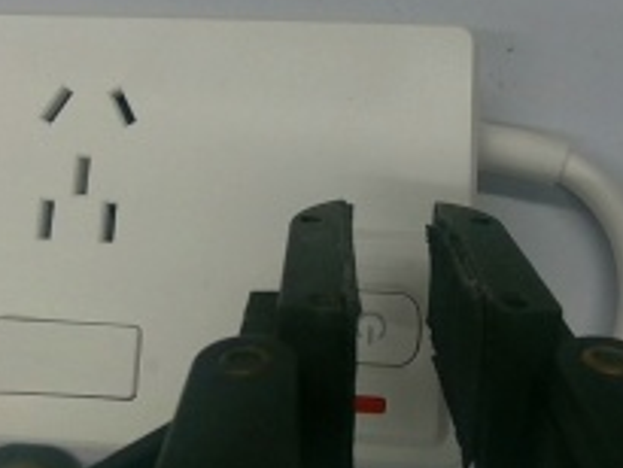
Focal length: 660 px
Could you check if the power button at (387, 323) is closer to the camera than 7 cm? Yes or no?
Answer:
No
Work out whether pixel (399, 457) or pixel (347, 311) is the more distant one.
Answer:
pixel (399, 457)
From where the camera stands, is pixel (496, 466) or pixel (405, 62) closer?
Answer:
pixel (496, 466)
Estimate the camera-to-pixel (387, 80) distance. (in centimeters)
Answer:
12.7
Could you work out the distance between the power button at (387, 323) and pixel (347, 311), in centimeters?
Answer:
4.4
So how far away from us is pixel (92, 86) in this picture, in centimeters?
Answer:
13.2
